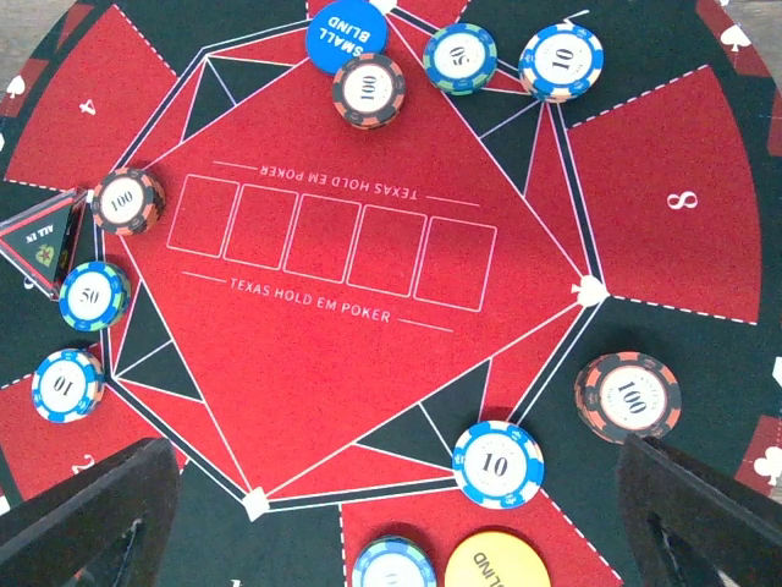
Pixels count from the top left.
If I crop the image to keep only what lies left of the gripper, will the blue-and-white chip at pixel (497, 459) still be in the crop?
Answer:
no
Sliding the blue-and-white chip at pixel (497, 459) toward the blue disc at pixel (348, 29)? Push it left or right, as the camera sees it?
Answer:
left
